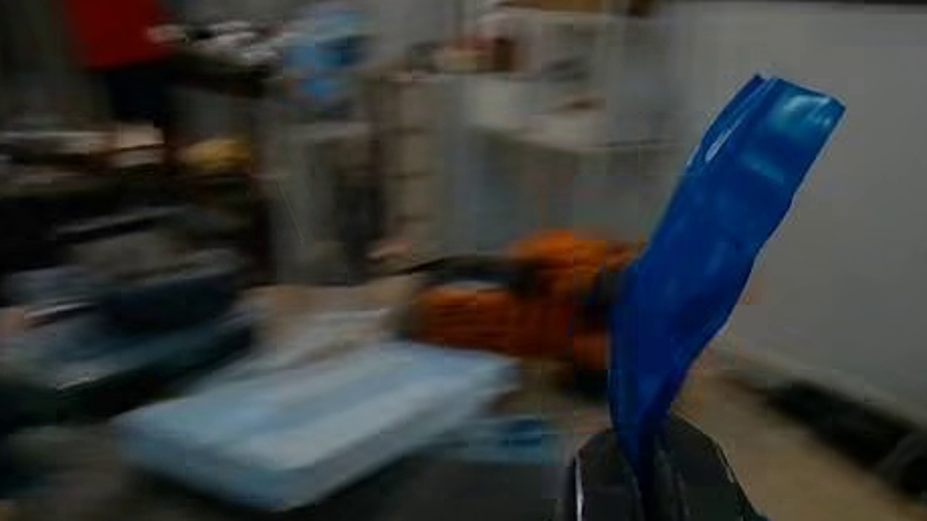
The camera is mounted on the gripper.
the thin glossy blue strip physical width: 0.01 metres
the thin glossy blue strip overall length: 0.04 metres
